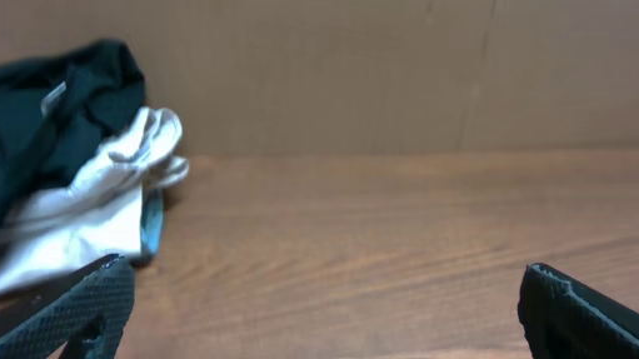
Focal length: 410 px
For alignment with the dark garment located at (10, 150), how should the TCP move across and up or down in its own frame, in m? left by 0.249 m / down by 0.077 m
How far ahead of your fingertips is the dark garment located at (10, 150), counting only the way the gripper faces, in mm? 204 mm
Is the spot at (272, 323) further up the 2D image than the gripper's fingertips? no
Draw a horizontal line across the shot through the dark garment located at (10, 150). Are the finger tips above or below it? below
